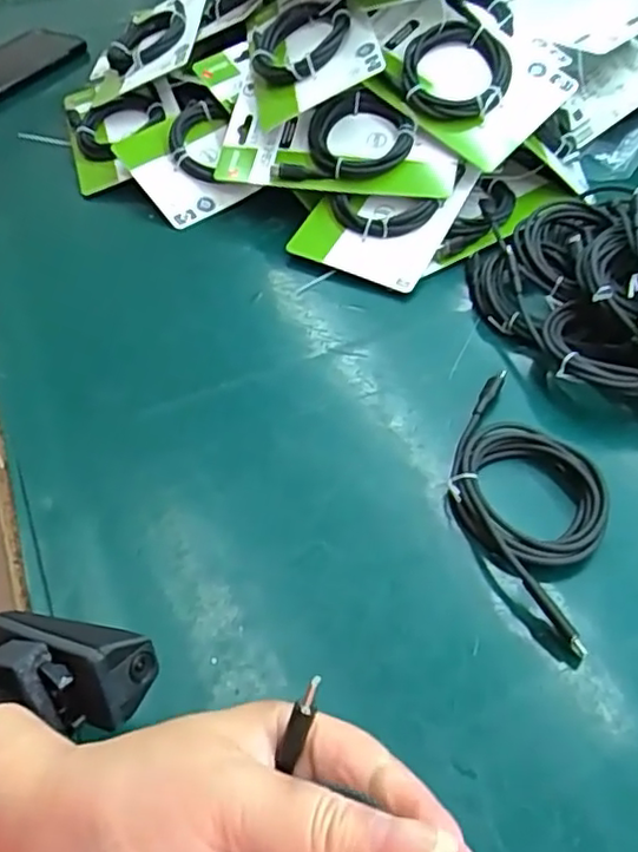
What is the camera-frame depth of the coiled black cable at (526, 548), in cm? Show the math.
Opposite edges: (499, 373), (580, 660)
Physical size parallel to the image plane ~ 15.5 cm
Size in the image = sqrt((580 - 499)**2 + (660 - 373)**2) = 298 px
Focal length ~ 710 px
Distance from the camera = focal length * physical size / size in the image = 710 * 15.5 / 298 = 36.9 cm
